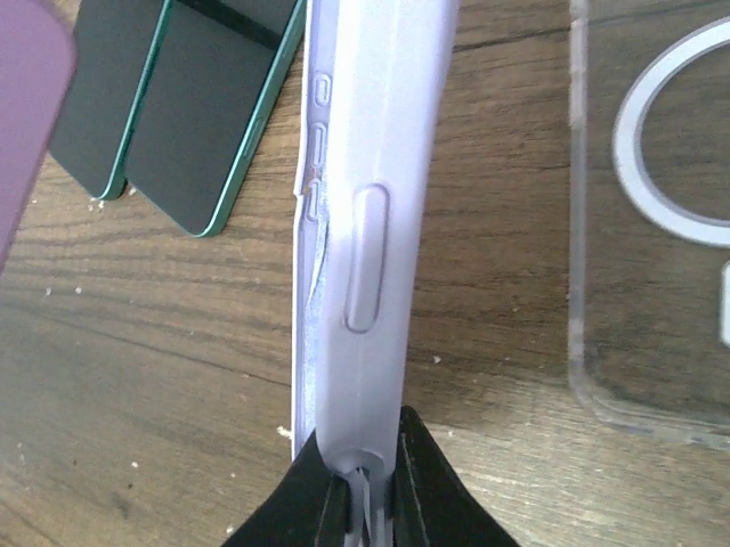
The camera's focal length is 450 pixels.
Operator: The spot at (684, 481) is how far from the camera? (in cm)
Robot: 11.6
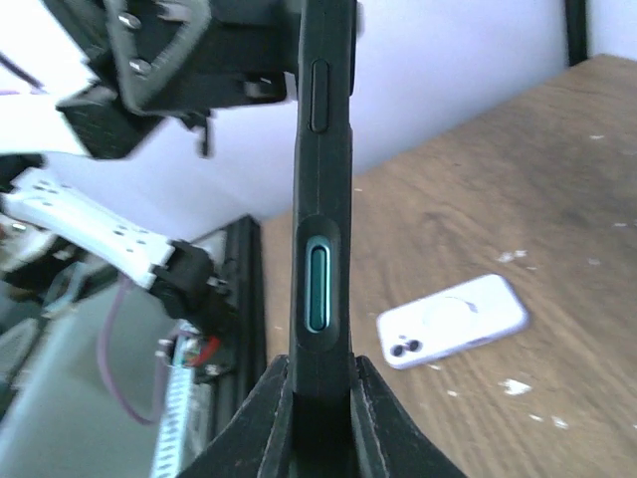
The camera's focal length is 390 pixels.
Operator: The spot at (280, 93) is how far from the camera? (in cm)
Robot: 26.8
